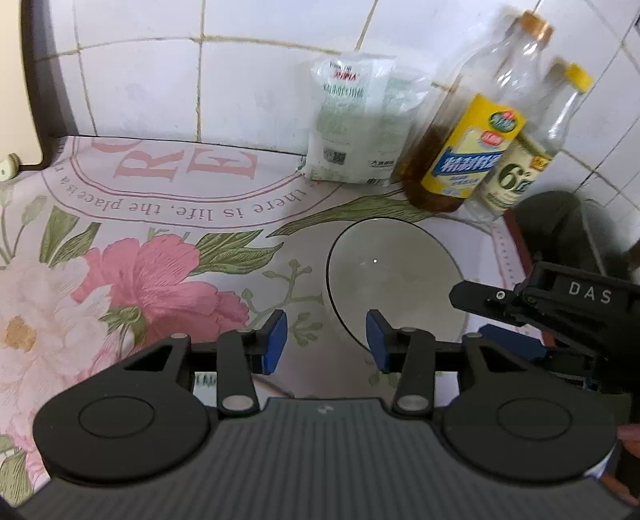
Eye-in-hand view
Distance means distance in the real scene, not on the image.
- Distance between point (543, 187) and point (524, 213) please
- 2.6 inches.
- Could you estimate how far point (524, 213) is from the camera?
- 17.7 inches.
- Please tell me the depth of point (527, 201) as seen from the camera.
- 17.0 inches.
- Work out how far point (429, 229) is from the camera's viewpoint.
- 13.2 inches.
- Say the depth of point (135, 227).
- 9.7 inches.
